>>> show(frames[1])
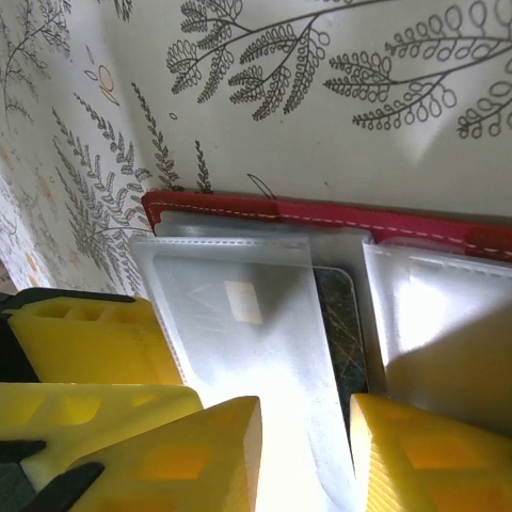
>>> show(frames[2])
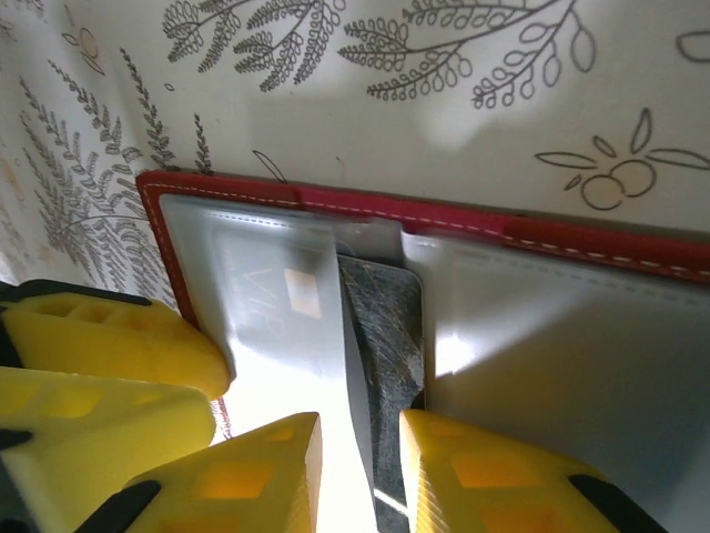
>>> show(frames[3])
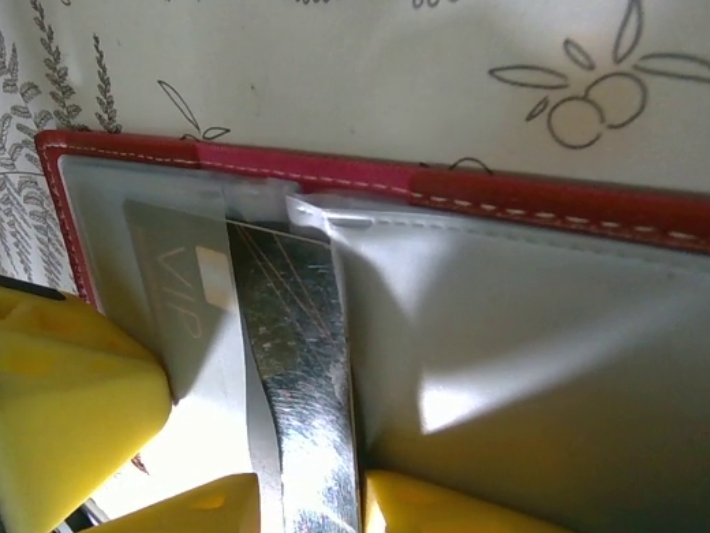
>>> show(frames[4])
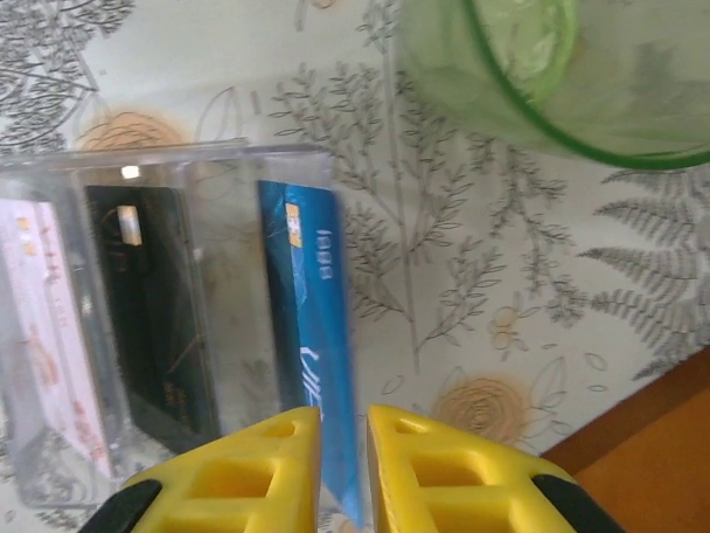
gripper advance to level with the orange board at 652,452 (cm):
6.9
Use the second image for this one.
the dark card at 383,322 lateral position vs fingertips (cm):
right 0.4
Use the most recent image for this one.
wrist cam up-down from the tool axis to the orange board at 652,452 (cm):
down 8.8
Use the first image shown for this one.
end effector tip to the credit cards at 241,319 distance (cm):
2.7
